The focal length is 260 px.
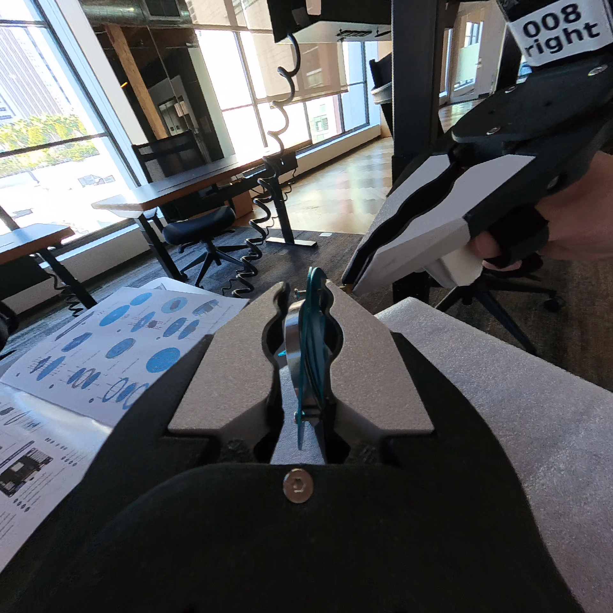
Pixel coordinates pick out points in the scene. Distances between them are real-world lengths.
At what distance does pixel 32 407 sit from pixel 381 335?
1.303 ft

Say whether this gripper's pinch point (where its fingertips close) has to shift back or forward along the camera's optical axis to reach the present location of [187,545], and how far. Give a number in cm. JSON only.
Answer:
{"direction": "back", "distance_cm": 11.0}

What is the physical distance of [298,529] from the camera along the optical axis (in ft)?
0.146

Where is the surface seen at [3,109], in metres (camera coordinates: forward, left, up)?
(2.141, 2.527, 1.636)

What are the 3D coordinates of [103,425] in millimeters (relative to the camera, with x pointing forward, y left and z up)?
(254, 200, -118)

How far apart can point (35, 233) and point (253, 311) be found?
138.7 cm

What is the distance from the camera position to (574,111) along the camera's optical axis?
11.4 centimetres

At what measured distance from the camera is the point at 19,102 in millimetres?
2203

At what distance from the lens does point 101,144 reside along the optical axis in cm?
267.0

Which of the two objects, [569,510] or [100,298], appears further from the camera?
[100,298]

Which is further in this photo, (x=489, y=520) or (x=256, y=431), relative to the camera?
(x=256, y=431)

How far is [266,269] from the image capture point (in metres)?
2.040

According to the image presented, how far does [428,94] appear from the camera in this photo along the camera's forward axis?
0.412 m

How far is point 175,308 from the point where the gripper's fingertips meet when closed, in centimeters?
31.9

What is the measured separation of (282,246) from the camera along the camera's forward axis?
92.18 inches

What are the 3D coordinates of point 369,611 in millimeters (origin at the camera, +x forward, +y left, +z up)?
(37, -9, -44)

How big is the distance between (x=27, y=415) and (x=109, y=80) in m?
3.125

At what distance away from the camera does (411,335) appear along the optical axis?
253 mm

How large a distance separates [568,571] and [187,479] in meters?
0.182

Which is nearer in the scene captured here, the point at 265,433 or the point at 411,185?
the point at 265,433

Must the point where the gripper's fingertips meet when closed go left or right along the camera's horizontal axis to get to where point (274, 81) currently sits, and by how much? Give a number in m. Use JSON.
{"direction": "left", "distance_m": 0.477}

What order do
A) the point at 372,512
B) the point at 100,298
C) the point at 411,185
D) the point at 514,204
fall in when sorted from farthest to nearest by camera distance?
1. the point at 100,298
2. the point at 411,185
3. the point at 514,204
4. the point at 372,512

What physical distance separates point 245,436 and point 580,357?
1.330m

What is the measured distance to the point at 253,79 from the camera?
12.253ft

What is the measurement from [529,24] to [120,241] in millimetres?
3360

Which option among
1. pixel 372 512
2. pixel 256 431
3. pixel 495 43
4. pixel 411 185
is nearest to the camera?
pixel 372 512

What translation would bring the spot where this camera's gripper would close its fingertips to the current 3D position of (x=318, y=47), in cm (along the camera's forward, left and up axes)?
(415.9, -20.7, 432.9)
